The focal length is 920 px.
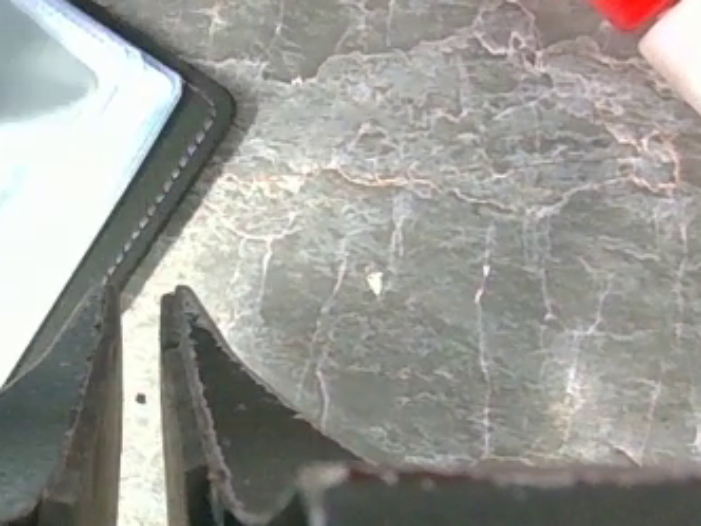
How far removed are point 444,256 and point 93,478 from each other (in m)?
0.11

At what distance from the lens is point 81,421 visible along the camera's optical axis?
8.8 centimetres

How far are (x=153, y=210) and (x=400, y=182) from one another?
49mm

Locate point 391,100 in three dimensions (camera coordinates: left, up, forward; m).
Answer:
(-0.007, 0.032, 0.181)

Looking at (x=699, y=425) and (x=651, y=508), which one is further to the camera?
(x=699, y=425)

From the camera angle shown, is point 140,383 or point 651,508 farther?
point 140,383

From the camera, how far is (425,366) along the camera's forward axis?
181mm

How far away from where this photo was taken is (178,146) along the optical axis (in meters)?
0.18

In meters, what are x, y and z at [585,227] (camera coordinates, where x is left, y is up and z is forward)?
(-0.041, 0.007, 0.177)

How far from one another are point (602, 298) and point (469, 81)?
46 millimetres

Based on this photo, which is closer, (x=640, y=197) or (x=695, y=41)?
(x=695, y=41)

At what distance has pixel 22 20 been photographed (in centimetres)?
17.8

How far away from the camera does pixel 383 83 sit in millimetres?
181

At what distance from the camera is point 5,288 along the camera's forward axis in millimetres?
182

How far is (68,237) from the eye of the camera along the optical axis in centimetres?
18.0

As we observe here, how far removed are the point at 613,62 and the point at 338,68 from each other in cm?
4.9

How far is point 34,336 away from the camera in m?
0.18

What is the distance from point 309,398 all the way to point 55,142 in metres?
0.07

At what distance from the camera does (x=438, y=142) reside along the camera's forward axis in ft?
0.59

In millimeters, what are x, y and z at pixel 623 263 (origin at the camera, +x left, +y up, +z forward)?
(-47, 0, 176)

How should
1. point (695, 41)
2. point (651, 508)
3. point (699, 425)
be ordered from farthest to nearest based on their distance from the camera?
point (699, 425) > point (695, 41) > point (651, 508)

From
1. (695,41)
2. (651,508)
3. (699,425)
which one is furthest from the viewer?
(699,425)

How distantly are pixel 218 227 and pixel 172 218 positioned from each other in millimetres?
10
